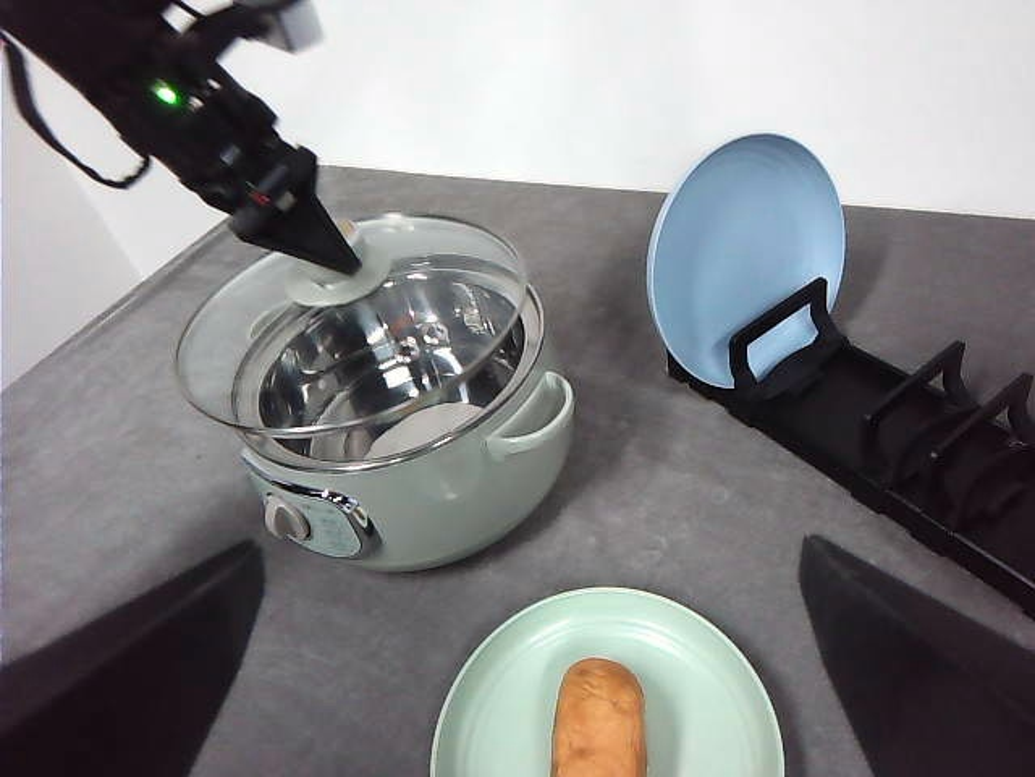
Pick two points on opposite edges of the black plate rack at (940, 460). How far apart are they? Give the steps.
Actual size ≈ 11.3 cm
Opposite edges: (849, 489), (939, 353)
Size in the image = sqrt((939 - 849)^2 + (489 - 353)^2) = 163 px
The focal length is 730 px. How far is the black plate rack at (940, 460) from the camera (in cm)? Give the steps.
Distance = focal length * actual size / size in the image = 730 * 11.3 / 163 = 50.6 cm
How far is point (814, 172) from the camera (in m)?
0.593
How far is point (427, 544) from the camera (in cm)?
50.8
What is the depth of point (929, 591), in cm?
47.4
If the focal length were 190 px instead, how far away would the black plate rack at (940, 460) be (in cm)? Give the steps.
Distance = focal length * actual size / size in the image = 190 * 11.3 / 163 = 13.2 cm
